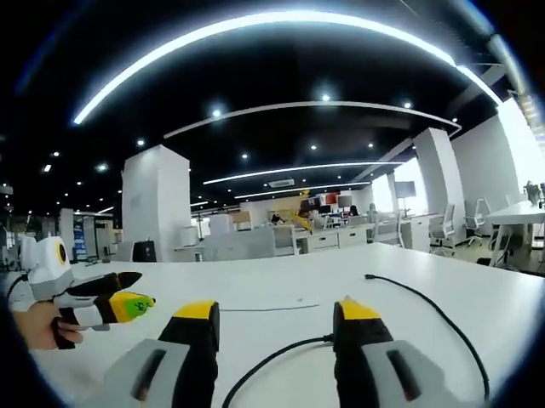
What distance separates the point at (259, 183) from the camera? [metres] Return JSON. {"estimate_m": 5.46}
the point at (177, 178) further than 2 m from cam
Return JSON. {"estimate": true}
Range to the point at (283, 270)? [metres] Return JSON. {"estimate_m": 0.66}
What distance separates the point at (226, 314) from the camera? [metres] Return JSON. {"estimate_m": 0.33}
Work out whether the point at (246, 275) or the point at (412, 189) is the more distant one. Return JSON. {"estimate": "point at (412, 189)"}
